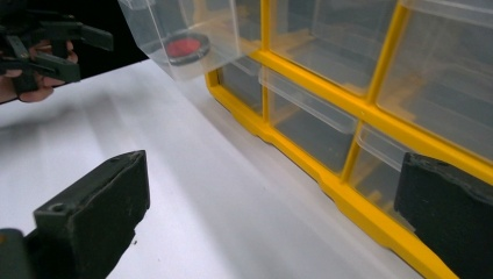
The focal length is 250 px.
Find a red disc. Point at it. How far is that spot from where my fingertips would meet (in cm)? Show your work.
Where the fingertips would meet: at (265, 158), depth ~ 11.2 cm
Red disc: at (180, 48), depth ~ 20.8 cm
Forward = object depth - fingertip depth = 20.8 - 11.2 = 9.6 cm
Right of the fingertips ~ -6.2 cm
Down from the fingertips ~ -8.4 cm
Distance = sqrt(forward**2 + right**2 + down**2) = sqrt(9.6**2 + (-6.2)**2 + (-8.4)**2) = 14.2 cm
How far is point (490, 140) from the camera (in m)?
0.136
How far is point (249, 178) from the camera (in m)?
0.293
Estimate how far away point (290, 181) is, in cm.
28.5
